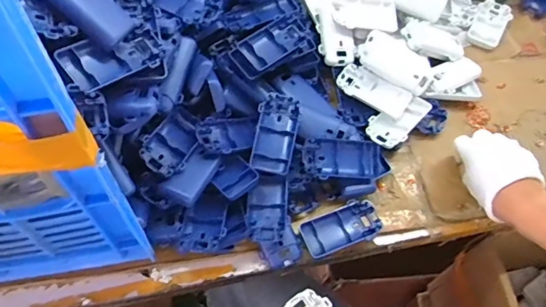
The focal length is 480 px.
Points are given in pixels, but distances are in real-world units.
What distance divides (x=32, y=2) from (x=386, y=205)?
42.6 centimetres

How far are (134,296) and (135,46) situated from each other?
268 millimetres

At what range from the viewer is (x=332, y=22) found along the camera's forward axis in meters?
0.625

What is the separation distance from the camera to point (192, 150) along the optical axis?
21.05 inches

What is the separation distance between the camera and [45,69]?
251 millimetres

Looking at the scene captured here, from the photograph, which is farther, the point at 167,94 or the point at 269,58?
the point at 269,58

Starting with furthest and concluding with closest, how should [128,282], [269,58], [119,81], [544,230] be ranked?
[269,58] > [128,282] > [544,230] > [119,81]

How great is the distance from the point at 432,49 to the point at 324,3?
0.158 meters

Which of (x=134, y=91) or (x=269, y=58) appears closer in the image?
(x=134, y=91)

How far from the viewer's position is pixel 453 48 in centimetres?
65.9

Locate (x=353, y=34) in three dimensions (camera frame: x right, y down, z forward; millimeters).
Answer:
(106, -156, 637)

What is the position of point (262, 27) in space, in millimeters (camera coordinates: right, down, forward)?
(-13, -157, 600)

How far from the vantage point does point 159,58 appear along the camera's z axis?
0.442 metres

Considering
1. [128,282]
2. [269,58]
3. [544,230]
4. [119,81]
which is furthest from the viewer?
[269,58]

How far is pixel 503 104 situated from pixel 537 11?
187 mm

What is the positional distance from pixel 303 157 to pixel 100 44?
10.10 inches

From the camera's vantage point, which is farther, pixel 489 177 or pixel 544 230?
pixel 489 177

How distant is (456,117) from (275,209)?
0.924ft

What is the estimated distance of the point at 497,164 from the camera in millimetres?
545

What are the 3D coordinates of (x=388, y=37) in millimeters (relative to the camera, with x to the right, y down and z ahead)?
(151, -152, 635)

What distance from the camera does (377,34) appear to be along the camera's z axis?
0.632 m

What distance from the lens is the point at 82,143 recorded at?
31.1 centimetres

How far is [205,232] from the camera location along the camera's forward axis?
525mm
